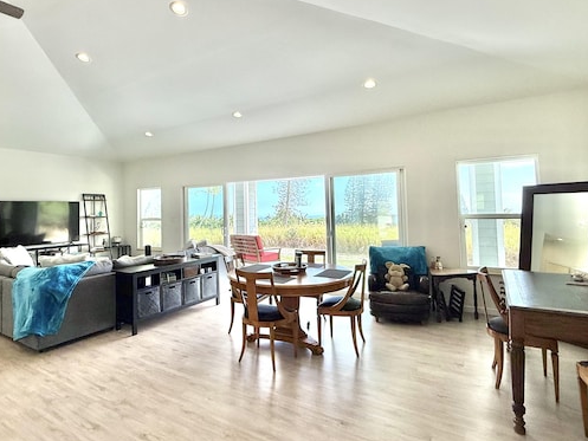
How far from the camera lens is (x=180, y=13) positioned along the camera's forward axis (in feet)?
10.2

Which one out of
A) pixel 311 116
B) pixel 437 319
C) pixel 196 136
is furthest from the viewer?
pixel 196 136

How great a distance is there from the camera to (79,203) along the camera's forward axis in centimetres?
732

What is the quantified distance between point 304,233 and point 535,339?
4012 mm

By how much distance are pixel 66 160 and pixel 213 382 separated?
6.67 metres

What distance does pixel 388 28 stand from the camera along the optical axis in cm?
290

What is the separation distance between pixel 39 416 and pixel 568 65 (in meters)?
5.34

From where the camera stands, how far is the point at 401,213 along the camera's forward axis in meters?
4.71

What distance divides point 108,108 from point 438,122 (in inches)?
207

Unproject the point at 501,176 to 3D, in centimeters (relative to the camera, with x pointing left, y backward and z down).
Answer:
(-270, -405, -57)

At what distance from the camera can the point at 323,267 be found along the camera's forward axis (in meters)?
3.82

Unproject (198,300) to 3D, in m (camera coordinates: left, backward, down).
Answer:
(1.37, -4.75, 1.15)

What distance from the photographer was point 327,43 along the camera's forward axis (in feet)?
10.5

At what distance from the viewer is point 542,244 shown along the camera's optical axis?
359cm

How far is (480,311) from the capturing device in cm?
416

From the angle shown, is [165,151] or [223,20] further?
[165,151]

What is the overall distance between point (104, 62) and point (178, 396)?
4044 mm

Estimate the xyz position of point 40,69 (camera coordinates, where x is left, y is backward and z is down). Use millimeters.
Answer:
(3534, -4578, -2131)

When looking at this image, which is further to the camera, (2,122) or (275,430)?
(2,122)

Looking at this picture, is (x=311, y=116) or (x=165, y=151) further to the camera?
(x=165, y=151)

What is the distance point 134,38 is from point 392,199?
389cm

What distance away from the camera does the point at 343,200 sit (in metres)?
5.24

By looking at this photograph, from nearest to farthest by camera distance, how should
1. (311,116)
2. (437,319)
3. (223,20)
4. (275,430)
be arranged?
(275,430) < (223,20) < (437,319) < (311,116)
